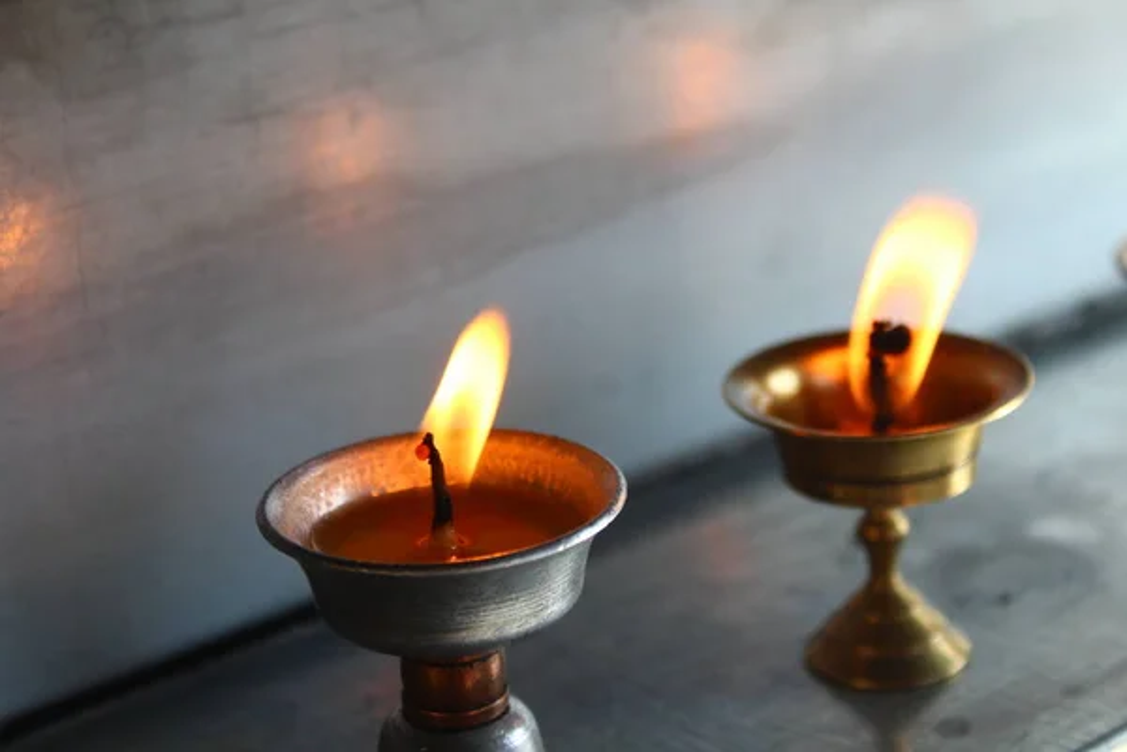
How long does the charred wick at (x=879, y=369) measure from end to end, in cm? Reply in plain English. Roughly 2.2cm.
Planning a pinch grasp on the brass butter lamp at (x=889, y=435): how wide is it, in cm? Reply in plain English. That'd be about 5.2cm.
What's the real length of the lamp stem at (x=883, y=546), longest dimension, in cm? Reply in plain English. 1.6cm, roughly.
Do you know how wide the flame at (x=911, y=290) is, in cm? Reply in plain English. Best guess: 2.3cm.
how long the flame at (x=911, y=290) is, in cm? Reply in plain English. Somewhere around 5.6cm.
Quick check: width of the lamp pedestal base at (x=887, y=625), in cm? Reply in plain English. Looks like 3.7cm.
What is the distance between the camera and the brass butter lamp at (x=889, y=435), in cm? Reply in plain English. I'd estimate 49.3cm.
